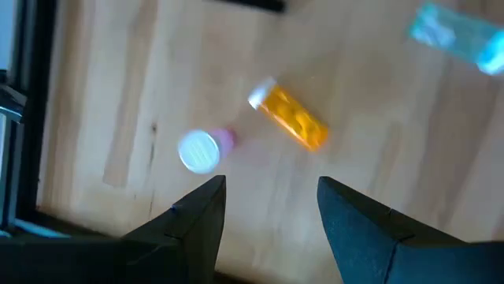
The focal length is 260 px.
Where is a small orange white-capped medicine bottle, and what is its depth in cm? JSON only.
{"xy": [270, 99], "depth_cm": 19.8}
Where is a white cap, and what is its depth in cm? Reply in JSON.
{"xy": [198, 148], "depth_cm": 16.2}
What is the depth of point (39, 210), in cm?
25.7
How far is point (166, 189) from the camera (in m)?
0.24
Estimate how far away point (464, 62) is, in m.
0.19
